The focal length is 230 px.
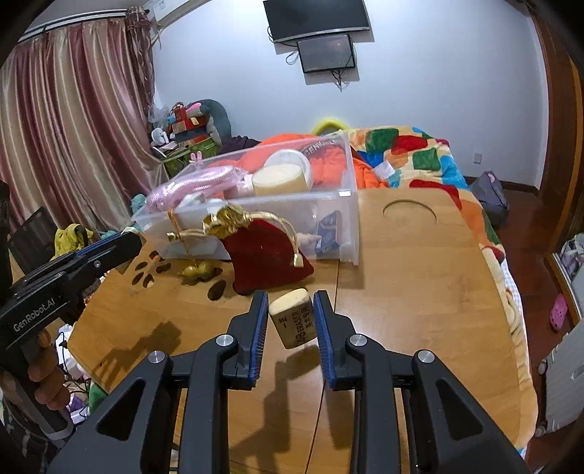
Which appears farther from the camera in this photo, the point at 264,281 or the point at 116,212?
the point at 116,212

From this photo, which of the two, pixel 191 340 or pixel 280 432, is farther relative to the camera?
pixel 191 340

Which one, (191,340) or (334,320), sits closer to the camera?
(334,320)

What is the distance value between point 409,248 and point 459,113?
6.111 feet

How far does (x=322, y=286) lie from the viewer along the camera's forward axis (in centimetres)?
19.2

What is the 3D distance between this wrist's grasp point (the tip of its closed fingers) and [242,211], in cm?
8.5

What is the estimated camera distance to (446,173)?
21.67 inches

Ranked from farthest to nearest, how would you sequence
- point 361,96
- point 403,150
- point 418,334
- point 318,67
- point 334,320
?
point 361,96, point 318,67, point 403,150, point 418,334, point 334,320

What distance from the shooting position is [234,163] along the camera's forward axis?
32.3 centimetres

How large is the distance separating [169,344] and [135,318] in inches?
2.84

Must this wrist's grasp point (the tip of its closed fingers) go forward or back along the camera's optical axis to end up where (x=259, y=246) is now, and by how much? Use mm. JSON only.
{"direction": "forward", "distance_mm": 53}

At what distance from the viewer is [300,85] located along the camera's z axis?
1.450 metres

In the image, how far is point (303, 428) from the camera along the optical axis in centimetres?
10.6

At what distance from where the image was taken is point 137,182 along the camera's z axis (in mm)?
1605

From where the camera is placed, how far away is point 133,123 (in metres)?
1.434

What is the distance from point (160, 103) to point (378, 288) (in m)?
2.567

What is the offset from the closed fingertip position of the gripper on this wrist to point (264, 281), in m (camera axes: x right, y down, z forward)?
(-0.022, -0.002, 0.068)

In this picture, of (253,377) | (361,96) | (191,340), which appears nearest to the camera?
(253,377)

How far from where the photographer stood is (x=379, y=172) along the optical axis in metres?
0.453

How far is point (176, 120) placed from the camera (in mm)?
1533

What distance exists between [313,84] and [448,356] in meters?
1.847

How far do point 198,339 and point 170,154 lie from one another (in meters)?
1.943

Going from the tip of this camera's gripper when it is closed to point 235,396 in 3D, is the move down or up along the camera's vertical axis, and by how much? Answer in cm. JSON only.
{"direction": "down", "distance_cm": 7.2}

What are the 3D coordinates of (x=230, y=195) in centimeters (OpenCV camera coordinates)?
(-7.3, -6.1, 27.9)

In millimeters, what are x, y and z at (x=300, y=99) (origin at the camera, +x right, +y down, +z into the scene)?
(103, -1136, 1531)

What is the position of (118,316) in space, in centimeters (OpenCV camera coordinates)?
(-20.7, 9.1, 20.9)

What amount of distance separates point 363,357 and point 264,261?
5.12 inches
